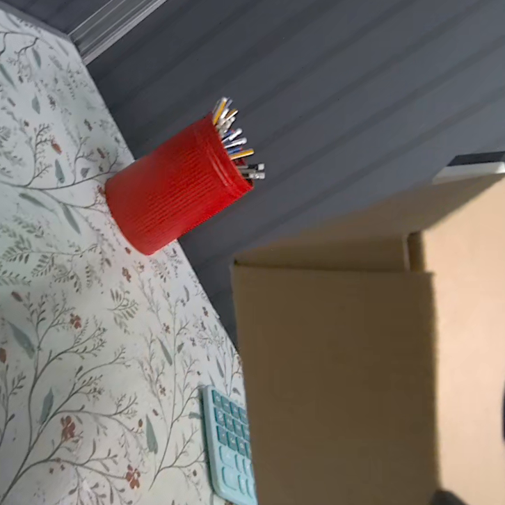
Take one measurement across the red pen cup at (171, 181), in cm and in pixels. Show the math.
Real size ≈ 9.5 cm
Opposite edges: (152, 152), (199, 224)
Apparent size = √((199 − 152)² + (224 − 152)²) = 86 px
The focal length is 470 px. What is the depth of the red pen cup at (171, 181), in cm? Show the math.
Distance = focal length × real size ÷ apparent size = 470 × 9.5 ÷ 86 = 51.9 cm
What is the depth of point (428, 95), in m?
0.675
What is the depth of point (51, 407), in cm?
32.9
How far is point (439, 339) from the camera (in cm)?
10.2
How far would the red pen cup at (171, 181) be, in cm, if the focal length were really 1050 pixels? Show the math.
Distance = focal length × real size ÷ apparent size = 1050 × 9.5 ÷ 86 = 116.0 cm
